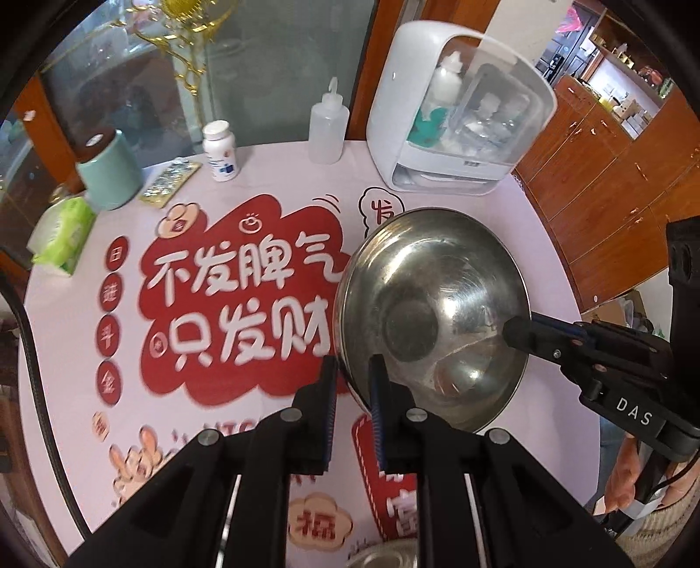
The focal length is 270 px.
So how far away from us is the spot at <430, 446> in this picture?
6.3 centimeters
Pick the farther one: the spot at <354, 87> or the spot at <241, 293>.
the spot at <354, 87>
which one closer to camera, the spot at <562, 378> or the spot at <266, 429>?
the spot at <266, 429>
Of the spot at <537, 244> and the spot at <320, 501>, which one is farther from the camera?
the spot at <537, 244>
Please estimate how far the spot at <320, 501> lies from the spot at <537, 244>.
60.0 centimeters
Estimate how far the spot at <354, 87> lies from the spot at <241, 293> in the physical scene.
41.8 centimeters
